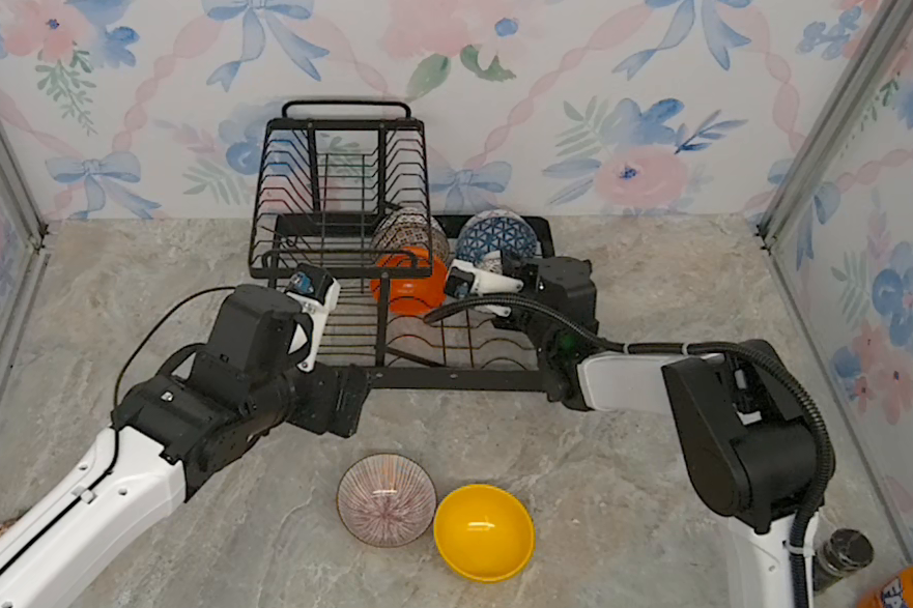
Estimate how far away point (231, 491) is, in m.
0.948
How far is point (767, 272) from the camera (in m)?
1.176
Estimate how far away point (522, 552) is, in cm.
86.1
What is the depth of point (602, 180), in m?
1.210
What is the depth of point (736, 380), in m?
0.657
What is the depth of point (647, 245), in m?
1.215
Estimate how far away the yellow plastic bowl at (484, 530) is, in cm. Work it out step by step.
Physical size ≈ 11.5 cm
Opposite edges: (433, 530), (535, 530)
Size in pixels = 535 − 433 = 102 px
Focal length ≈ 770 px
Distance = focal length × physical size / size in pixels = 770 × 11.5 / 102 = 86.8 cm
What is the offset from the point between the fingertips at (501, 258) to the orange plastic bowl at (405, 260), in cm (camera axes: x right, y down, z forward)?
-14.4, 1.7, -22.3
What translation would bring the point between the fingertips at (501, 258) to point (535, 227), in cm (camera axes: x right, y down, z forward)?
5.9, -4.8, 5.3
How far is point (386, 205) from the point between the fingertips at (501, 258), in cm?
19.0
